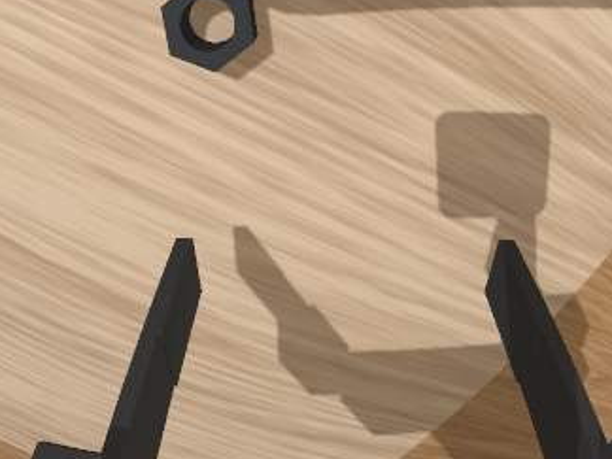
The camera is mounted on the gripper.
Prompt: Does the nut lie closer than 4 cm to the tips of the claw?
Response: No.

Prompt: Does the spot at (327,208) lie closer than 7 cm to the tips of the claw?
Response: Yes.

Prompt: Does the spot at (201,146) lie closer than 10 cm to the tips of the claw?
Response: Yes.

